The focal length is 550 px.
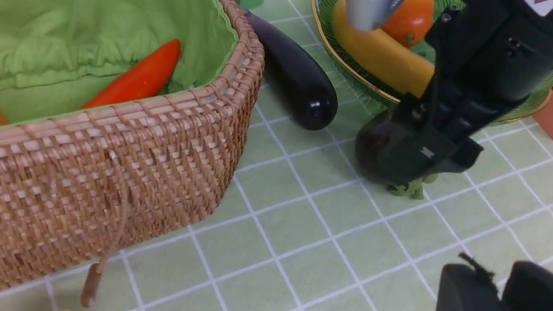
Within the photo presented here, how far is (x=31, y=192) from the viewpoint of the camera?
0.922 feet

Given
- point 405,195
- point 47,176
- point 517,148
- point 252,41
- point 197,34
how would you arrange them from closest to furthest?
point 47,176 → point 252,41 → point 197,34 → point 405,195 → point 517,148

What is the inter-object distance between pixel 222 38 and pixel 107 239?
14.9cm

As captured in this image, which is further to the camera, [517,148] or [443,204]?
[517,148]

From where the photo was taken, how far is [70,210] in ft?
1.010

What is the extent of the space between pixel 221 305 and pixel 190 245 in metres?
0.049

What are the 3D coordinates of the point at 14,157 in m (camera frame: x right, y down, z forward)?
(-0.124, 0.001, 0.262)

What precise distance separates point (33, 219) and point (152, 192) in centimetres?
6.7

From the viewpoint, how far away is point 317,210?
16.76 inches

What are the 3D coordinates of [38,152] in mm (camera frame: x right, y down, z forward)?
(-114, -1, 266)

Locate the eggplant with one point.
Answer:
(293,75)

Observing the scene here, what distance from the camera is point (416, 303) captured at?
1.288 ft

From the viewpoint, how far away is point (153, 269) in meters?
0.369

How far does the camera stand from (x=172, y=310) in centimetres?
35.4

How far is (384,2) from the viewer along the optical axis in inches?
11.99

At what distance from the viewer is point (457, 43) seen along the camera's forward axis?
12.31 inches

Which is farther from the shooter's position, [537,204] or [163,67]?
[537,204]

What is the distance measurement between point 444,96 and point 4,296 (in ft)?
0.963
